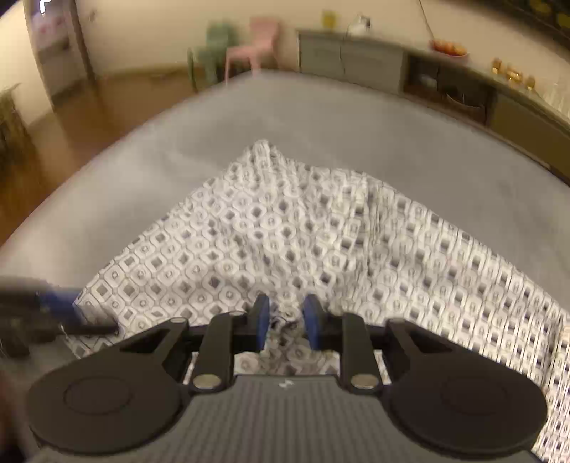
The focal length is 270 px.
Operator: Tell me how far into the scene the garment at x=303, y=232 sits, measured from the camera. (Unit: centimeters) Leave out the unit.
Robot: 16.2
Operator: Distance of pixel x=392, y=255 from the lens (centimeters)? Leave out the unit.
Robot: 16.1
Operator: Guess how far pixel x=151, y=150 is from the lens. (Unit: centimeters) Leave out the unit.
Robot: 31.2
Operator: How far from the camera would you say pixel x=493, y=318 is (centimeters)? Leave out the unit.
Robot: 13.7
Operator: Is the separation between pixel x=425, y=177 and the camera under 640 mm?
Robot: Yep
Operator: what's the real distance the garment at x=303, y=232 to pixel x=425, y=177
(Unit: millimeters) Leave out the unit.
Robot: 196
